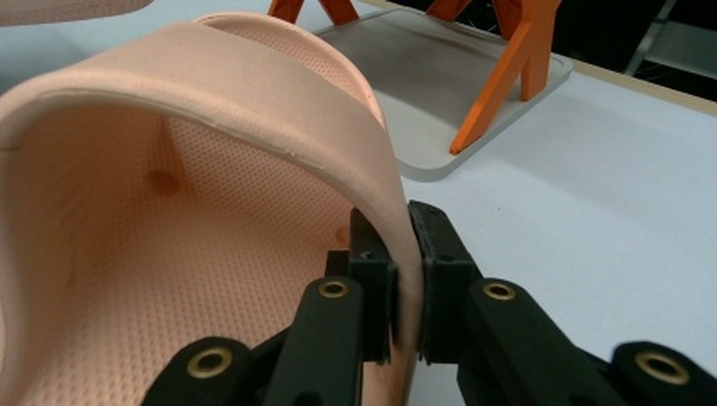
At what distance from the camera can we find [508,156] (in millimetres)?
277

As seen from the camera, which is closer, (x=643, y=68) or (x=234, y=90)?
(x=234, y=90)

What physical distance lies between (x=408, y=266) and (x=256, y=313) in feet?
0.28

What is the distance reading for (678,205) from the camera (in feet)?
0.80

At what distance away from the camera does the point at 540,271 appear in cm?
20.3

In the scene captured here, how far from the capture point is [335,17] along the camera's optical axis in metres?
0.42

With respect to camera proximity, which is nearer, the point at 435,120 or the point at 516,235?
the point at 516,235

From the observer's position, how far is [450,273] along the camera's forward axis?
0.07 meters

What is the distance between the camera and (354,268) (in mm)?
75

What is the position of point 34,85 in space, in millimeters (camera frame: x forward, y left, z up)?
(66, 59, 21)

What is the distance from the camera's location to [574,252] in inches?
8.37

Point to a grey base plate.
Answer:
(440, 93)

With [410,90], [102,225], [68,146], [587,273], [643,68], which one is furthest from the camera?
[643,68]

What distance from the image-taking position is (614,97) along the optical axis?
0.35 m

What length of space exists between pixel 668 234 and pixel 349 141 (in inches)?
9.59

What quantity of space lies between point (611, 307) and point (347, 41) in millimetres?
343

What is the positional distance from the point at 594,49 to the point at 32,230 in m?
2.39

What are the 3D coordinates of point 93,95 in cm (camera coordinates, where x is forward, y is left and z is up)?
(6.6, 4.8, 2.0)
